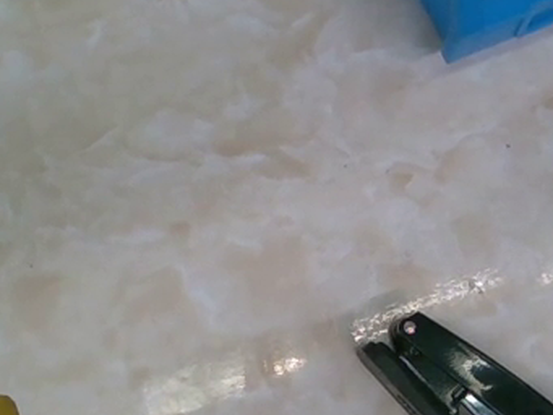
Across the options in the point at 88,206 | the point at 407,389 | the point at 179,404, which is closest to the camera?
the point at 407,389

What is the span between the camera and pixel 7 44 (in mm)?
377

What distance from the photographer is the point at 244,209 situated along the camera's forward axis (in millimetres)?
346

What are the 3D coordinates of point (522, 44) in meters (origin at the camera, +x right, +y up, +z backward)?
(0.141, 0.093, -0.353)

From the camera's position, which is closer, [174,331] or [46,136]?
[174,331]

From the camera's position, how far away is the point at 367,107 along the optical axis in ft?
1.157

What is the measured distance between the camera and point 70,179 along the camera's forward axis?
0.357 m

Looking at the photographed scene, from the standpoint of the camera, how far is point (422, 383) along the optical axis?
11.64 inches

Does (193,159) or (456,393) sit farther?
(193,159)

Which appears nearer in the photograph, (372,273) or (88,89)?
(372,273)

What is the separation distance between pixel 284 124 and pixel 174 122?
0.061 meters

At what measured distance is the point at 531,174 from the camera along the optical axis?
33.8 cm

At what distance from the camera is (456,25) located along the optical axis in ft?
0.980

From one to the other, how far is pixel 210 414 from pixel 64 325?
0.089 m

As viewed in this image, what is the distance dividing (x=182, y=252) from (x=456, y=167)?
6.08 inches

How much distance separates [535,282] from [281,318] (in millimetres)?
135

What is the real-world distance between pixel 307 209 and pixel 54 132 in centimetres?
14.7

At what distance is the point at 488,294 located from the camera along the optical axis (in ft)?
1.073

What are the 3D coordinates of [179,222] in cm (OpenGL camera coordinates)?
(-5.1, -0.8, -34.8)

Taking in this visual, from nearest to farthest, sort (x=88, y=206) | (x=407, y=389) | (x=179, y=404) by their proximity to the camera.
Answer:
(x=407, y=389)
(x=179, y=404)
(x=88, y=206)

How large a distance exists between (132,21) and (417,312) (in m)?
0.229

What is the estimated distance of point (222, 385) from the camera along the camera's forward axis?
0.329 meters

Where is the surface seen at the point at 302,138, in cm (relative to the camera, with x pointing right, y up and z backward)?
(1.5, 3.8, -35.2)
